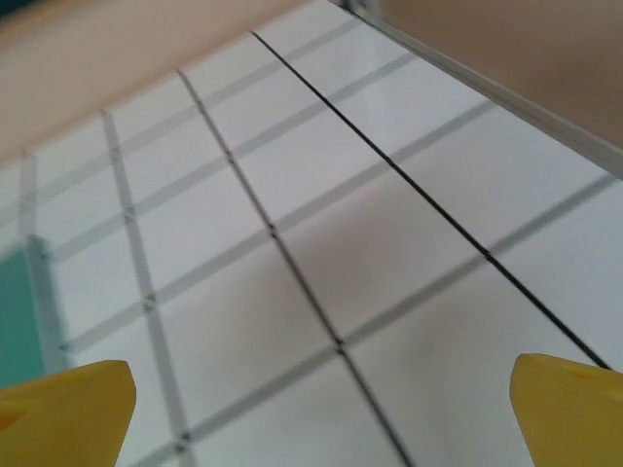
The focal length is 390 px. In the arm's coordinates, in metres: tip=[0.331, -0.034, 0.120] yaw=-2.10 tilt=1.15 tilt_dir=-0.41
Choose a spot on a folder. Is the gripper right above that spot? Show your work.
Folder: pixel (18, 311)
Spot straight below the gripper: (382, 456)
Error right in the image ≈ -0.267 m
Error up in the image ≈ 0.110 m
Image right, in the arm's axes = (cos(yaw), sin(yaw)) = (cos(-2.10), sin(-2.10)) = (-0.505, -0.863)
Image up, in the arm's axes = (-sin(yaw), cos(yaw)) = (0.863, -0.505)
Move = error right × image right + error up × image up = -0.267 × (-0.505, -0.863) + 0.110 × (0.863, -0.505) = (0.230, 0.175) m
New position = tip + move = (0.331, -0.034) + (0.230, 0.175) = (0.561, 0.141) m
Length of the move = √(0.230² + 0.175²) = 0.289 m
Lined up (within 0.02 m)? 0.289 ≥ 0.02, so no
